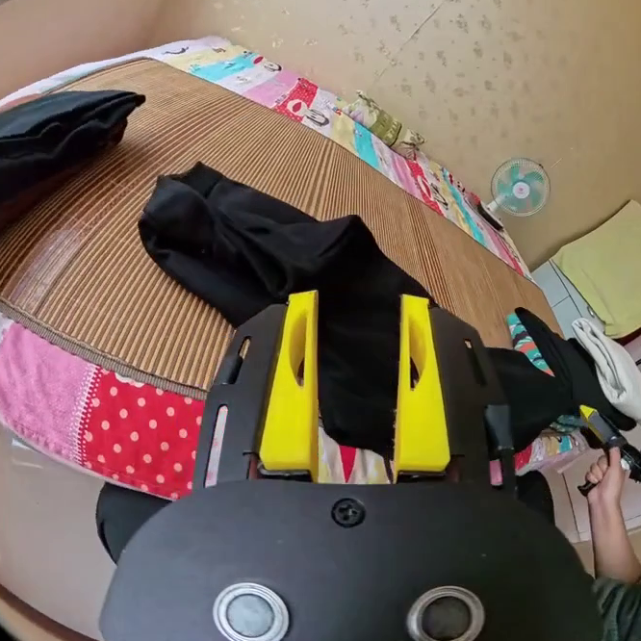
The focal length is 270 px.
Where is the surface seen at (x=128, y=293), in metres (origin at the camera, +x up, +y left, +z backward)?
(0.030, 0.246, -0.301)

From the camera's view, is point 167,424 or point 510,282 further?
point 510,282

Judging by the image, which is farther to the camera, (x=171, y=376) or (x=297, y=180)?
(x=297, y=180)

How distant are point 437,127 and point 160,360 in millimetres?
1949

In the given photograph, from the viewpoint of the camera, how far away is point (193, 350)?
31.1cm

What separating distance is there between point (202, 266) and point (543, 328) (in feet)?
3.235

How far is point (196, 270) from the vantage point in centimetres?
33.6

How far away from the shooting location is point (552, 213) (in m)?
1.676

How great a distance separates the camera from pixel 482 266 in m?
0.973

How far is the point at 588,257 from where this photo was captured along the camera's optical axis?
5.395 feet

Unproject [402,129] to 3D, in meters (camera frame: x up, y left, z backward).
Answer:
(1.145, -0.460, -1.324)

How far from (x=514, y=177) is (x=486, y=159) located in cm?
29.8

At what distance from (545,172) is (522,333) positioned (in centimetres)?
130.7

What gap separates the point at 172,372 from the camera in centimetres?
28.8

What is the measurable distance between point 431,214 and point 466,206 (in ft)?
2.284

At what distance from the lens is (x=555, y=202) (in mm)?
1592

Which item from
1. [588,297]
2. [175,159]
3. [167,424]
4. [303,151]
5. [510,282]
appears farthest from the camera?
[588,297]

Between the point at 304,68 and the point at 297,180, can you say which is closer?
the point at 297,180

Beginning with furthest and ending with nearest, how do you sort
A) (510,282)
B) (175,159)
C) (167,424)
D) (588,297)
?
1. (588,297)
2. (510,282)
3. (175,159)
4. (167,424)

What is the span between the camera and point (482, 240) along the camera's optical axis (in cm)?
119.1

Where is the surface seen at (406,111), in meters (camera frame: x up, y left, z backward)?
(1.331, -0.505, -1.344)

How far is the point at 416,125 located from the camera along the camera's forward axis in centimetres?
140.7

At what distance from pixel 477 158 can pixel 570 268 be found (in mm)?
1433
